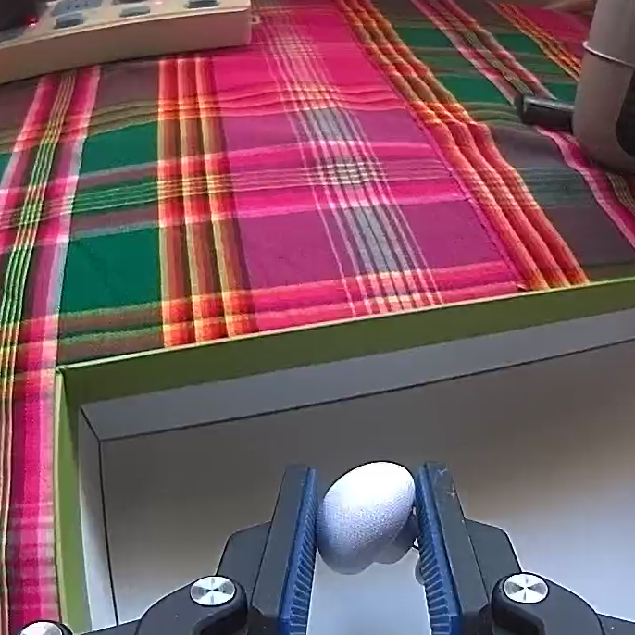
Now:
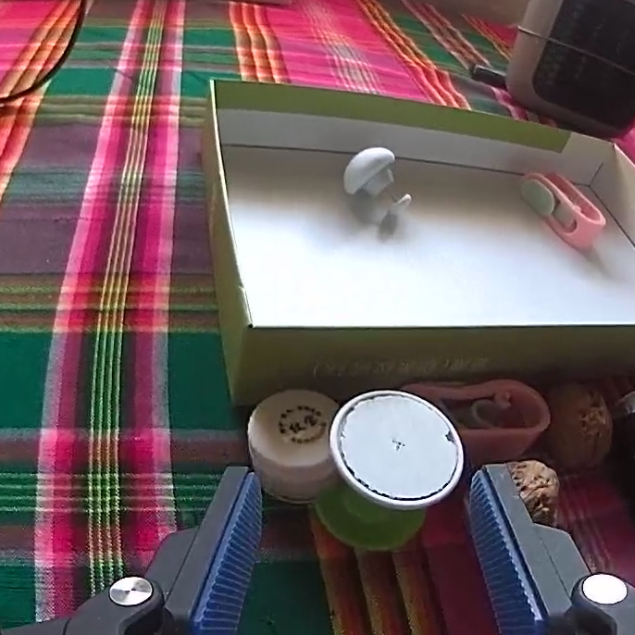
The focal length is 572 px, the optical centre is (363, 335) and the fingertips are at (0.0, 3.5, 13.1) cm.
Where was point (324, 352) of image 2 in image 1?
out of view
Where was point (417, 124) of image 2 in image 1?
[465, 334]
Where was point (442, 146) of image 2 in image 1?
[510, 347]
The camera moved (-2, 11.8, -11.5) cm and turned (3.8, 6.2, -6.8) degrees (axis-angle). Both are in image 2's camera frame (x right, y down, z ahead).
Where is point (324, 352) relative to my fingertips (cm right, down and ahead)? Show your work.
Same point in image 1: out of view, so can't triangulate
Depth by eye ≈ 15.8 cm
Right of the camera = (x − centre x) × depth ÷ focal length = (324 − 363) × 15.8 ÷ 572 = -1.1 cm
Down from the camera = (y − centre y) × depth ÷ focal length = (352 − 335) × 15.8 ÷ 572 = 0.5 cm
From the fingertips = (right, down, depth) − fingertips = (-1.1, 0.5, 15.8) − (0.0, 3.5, 13.1) = (-1.1, -3.0, 2.7) cm
Between the fingers? no
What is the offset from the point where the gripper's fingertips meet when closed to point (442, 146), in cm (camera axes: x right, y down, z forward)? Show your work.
Same point in image 1: (510, 347)
Lens distortion: small
Without the rotation = (510, 347) rotated by (-3.8, -6.2, 6.8) degrees = (442, 398)
Shift in y = 398 − 146 = 252 px
Pixels from centre = 398 − 335 = 63 px
Depth = (focal length × move down − pixels from centre × move ahead) ÷ shift = (572 × 11.8 − 63 × (-11.5)) ÷ 252 = (6749.6 − (-724.5)) ÷ 252 = 7474.1 ÷ 252 = 29.7 cm
Right of the camera ≈ 4.3 cm
Down from the camera ≈ -10.2 cm
From the fingertips = (right, down, depth) − fingertips = (4.3, -10.2, 29.7) − (0.0, 3.5, 13.1) = (4.3, -13.7, 16.6) cm
Between the fingers? no
